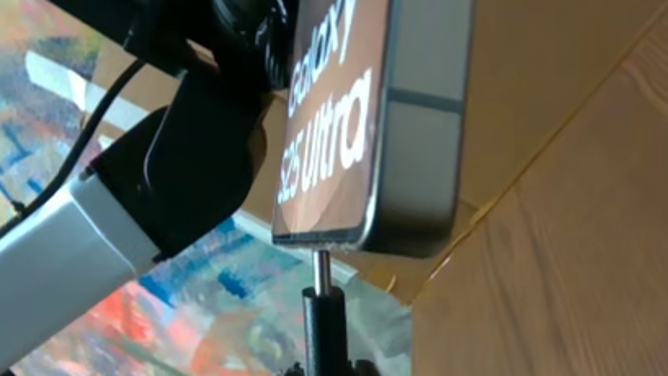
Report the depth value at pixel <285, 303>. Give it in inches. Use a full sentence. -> Pixel <285, 303> is at a depth of 36.6 inches.
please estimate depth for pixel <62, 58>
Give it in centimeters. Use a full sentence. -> From where the picture was taken, pixel <62, 58> is about 76.3 centimeters away.
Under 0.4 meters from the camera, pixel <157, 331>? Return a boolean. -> false
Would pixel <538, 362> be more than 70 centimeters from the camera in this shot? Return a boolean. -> false
